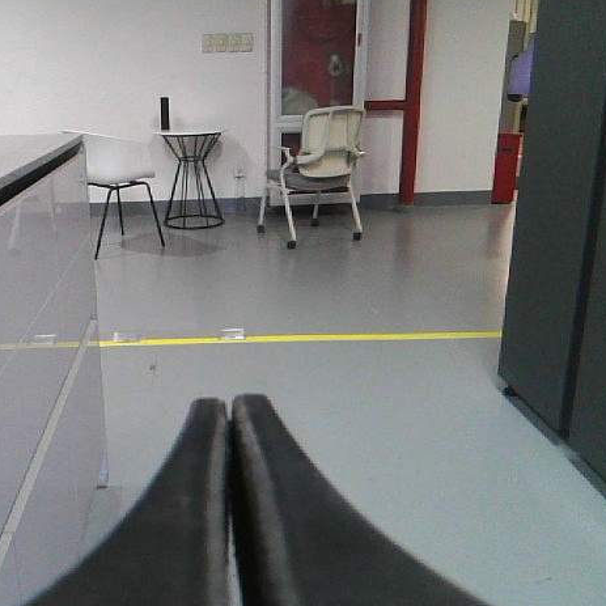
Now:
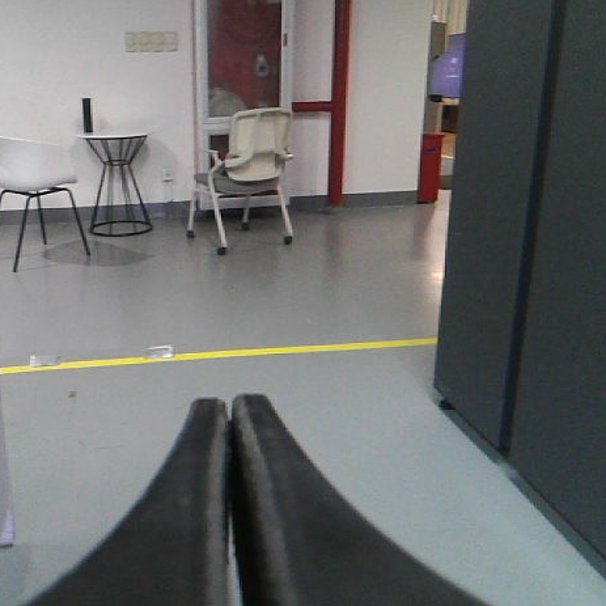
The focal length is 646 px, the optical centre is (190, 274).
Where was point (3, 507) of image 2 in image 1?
[100, 451]
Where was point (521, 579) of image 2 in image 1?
[572, 544]
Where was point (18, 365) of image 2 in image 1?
[103, 340]
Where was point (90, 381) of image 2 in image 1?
[168, 357]
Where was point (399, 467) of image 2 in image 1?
[460, 444]
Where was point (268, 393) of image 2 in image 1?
[335, 374]
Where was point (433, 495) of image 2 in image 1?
[492, 469]
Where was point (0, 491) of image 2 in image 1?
[98, 437]
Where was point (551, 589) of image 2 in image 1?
[601, 554]
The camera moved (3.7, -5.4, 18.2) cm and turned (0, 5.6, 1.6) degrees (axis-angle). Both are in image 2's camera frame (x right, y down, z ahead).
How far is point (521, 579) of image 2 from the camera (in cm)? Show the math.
In image 1: (572, 544)
Lens distortion: small
Without the rotation = (572, 544) rotated by (0, -5.6, -1.6) degrees = (498, 521)
Disparity in y = 521 - 579 = -58 px
Pixels from centre = 521 - 274 = 247 px
Depth = (focal length × move down - pixels from centre × move ahead) / disparity = (646 × (-5.4) - 247 × 18.2) / (-58) = (-3488.4 - 4495.4) / (-58) = -7983.8 / (-58) = 137.7 cm
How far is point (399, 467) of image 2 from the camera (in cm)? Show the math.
In image 1: (460, 444)
Lens distortion: small
Without the rotation = (460, 444) rotated by (0, -5.6, -1.6) degrees = (393, 432)
Disparity in y = 432 - 467 = -35 px
Pixels from centre = 432 - 274 = 158 px
Depth = (focal length × move down - pixels from centre × move ahead) / disparity = (646 × (-5.4) - 158 × 18.2) / (-35) = (-3488.4 - 2875.6) / (-35) = -6364 / (-35) = 181.8 cm
